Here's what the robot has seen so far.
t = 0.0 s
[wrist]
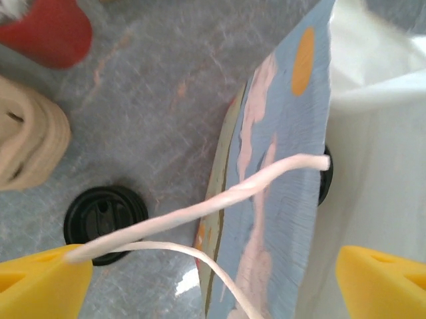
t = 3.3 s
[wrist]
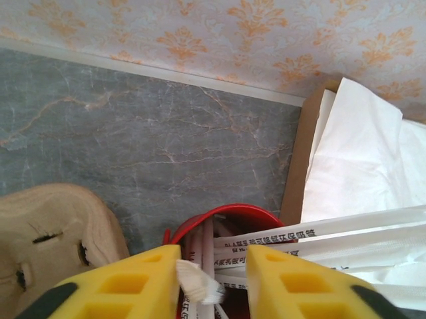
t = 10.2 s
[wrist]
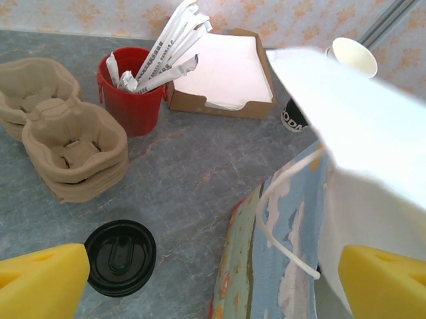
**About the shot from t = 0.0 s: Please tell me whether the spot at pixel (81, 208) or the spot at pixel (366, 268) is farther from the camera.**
The spot at pixel (81, 208)

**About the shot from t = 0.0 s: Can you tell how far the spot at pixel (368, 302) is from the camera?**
76 mm

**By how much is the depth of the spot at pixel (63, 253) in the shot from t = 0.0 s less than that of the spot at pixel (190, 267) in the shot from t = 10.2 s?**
313 mm

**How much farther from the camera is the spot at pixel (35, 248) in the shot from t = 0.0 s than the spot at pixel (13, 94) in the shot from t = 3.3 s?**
55 mm

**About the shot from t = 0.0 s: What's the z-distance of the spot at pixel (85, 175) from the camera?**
352 mm

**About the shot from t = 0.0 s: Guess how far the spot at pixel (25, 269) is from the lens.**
71 mm

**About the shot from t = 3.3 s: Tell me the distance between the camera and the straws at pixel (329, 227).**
157 mm

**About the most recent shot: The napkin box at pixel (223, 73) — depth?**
528 mm

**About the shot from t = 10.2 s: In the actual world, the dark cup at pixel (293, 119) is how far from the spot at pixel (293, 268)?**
401 mm

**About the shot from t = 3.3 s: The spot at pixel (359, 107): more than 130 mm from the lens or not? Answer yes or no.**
Yes

